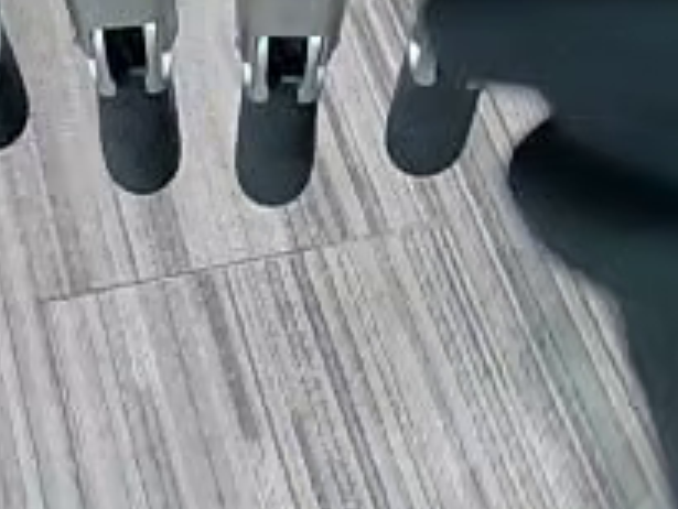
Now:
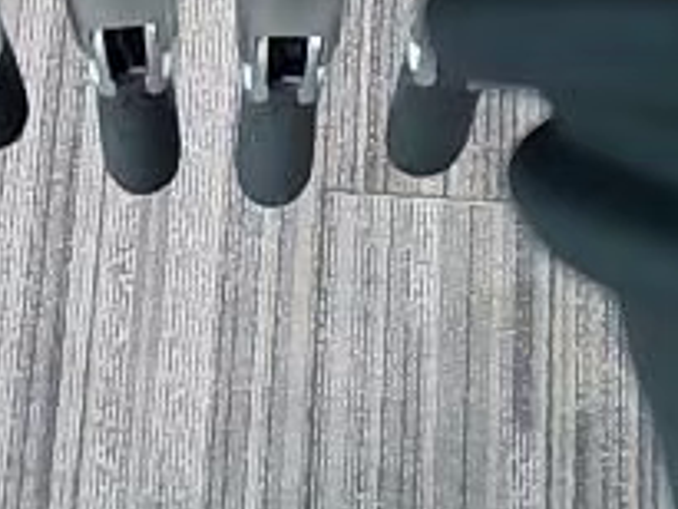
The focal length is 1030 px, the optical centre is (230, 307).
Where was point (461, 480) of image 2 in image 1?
[213, 484]
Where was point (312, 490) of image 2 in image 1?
out of view
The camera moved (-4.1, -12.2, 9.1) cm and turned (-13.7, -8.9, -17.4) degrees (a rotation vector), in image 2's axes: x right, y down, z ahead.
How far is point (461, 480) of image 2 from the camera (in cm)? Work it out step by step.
Same point in image 1: (213, 484)
Lens distortion: small
Corrected for the turn = (213, 484) rotated by (13.7, 8.9, 17.4) degrees = (357, 251)
Parallax in y = 251 - 480 = -229 px
Pixels from centre = 251 - 307 = -56 px
Depth = (focal length * move down - pixels from centre * move ahead) / parallax = (1030 * (-12.2) - (-56) * 9.1) / (-229) = (-12566 - (-509.6)) / (-229) = -12056.4 / (-229) = 52.6 cm
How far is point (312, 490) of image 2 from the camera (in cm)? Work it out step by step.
Same point in image 1: out of view, so can't triangulate
Depth by eye ~ 52.1 cm
